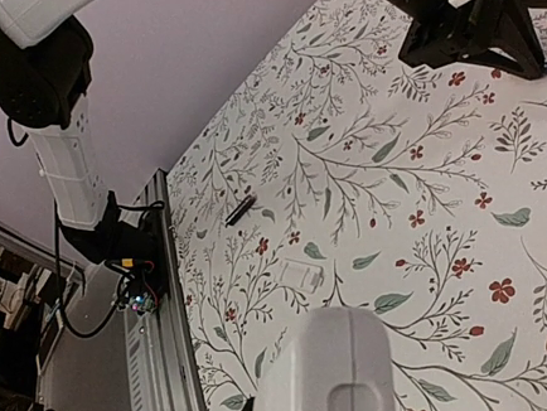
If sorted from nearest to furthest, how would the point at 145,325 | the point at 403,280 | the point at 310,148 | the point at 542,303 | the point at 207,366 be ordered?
the point at 542,303 → the point at 403,280 → the point at 207,366 → the point at 310,148 → the point at 145,325

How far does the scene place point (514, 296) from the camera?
0.740 ft

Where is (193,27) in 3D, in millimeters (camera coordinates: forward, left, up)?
(675, 138, 298)

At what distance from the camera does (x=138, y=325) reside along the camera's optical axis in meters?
0.568

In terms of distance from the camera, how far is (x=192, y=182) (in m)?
0.652

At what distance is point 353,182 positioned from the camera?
15.11 inches

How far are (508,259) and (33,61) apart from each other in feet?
1.260

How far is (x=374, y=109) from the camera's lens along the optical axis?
1.341 feet

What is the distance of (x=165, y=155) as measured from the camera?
2.578ft

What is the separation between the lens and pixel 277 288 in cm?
39.2

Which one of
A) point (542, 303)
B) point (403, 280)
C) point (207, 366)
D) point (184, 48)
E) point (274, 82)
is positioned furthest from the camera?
point (184, 48)

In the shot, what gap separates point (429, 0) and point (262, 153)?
1.055ft

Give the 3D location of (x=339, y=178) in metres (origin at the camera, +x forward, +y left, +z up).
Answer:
(0.400, -0.062, 0.025)

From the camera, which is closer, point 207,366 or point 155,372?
point 207,366

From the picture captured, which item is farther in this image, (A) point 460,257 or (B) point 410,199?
(B) point 410,199

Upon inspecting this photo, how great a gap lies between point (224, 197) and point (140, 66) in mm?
311

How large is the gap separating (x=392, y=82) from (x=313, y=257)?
0.191 metres

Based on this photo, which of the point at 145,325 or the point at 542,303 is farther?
the point at 145,325

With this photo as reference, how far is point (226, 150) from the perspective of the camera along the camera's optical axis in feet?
2.018

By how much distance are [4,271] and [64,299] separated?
22.24 inches

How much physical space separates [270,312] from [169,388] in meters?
0.168

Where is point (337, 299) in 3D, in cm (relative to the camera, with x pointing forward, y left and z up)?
(33.3, -5.0, -7.4)

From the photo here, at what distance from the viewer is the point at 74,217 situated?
507 mm
